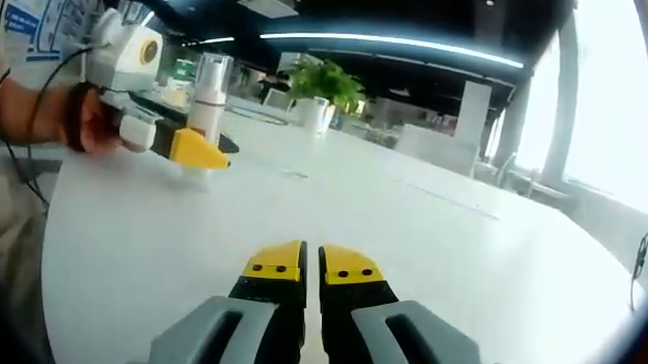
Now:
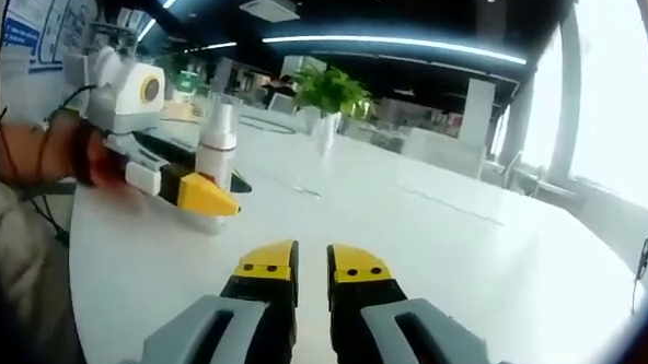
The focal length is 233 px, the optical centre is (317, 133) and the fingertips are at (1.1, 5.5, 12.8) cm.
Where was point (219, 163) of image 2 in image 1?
[210, 118]
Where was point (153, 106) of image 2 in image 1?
[150, 68]
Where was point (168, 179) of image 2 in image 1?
[162, 131]
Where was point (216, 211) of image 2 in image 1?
[206, 163]
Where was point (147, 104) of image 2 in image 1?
[145, 65]
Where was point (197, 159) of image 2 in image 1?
[189, 117]
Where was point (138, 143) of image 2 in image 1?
[133, 102]
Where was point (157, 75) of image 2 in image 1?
[156, 39]
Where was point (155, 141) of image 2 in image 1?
[150, 102]
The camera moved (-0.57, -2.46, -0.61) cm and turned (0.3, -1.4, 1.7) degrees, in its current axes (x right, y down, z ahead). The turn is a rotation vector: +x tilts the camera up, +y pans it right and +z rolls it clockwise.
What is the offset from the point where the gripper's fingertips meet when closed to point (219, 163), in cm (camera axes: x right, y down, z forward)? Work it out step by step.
Match in image 1: (210, 118)
Lens distortion: too large to triangulate
Estimated depth ≈ 17.0 cm
Right of the camera ≈ -7.7 cm
Down from the camera ≈ 2.4 cm
From the fingertips = (right, down, depth) − fingertips = (-7.7, 2.4, 17.0) − (1.1, 5.5, 12.8) = (-8.8, -3.1, 4.2) cm
If I closed now, would that point be between the fingertips? no
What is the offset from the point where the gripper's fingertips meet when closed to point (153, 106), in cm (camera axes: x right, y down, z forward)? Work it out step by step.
Match in image 1: (150, 68)
Lens distortion: too large to triangulate
Estimated depth ≈ 19.0 cm
Right of the camera ≈ -16.5 cm
Down from the camera ≈ -2.7 cm
From the fingertips = (right, down, depth) − fingertips = (-16.5, -2.7, 19.0) − (1.1, 5.5, 12.8) = (-17.6, -8.2, 6.2) cm
If I closed now, would that point be between the fingertips? no
